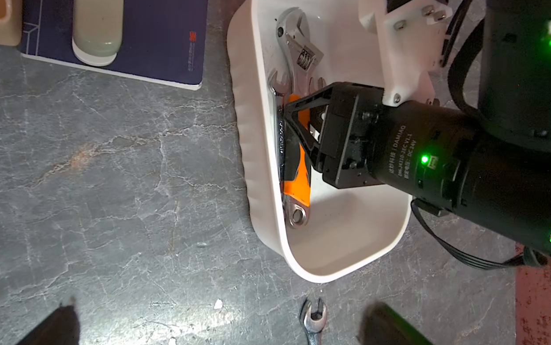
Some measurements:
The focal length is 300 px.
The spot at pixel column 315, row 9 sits 311 mm from the camera.
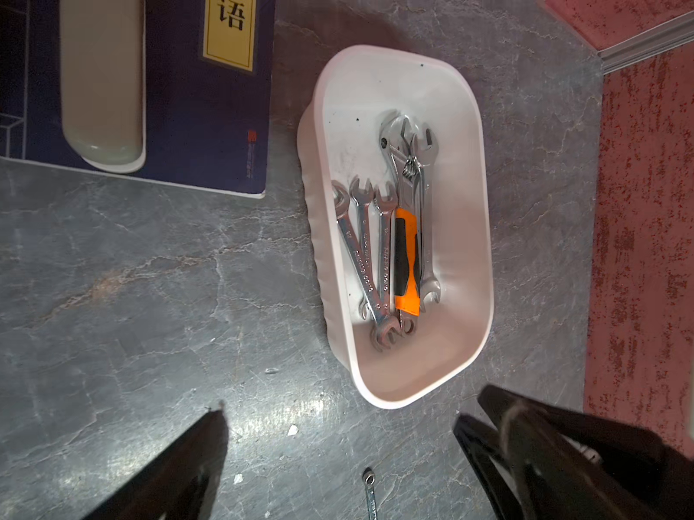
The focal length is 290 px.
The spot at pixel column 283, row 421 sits 250 mm from the camera.
